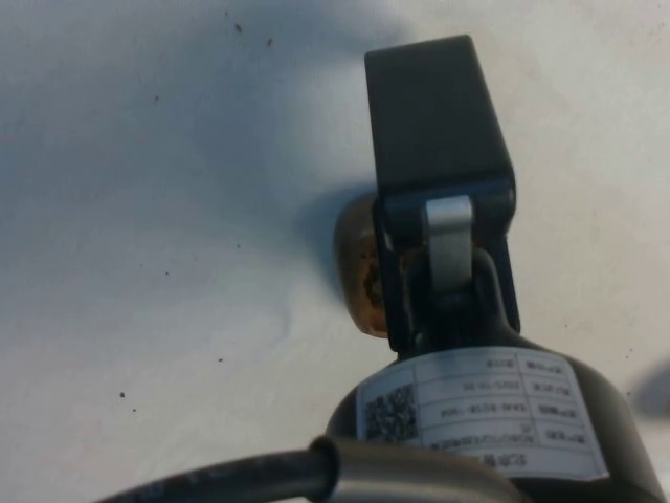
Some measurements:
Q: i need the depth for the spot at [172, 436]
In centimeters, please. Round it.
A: 42 cm.
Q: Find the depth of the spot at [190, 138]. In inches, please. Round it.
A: 10 in.
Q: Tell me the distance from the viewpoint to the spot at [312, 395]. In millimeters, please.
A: 405 mm.
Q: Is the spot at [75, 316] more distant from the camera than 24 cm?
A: Yes.
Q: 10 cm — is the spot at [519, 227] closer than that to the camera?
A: No.
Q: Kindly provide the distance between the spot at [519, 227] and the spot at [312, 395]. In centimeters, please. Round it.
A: 17 cm.
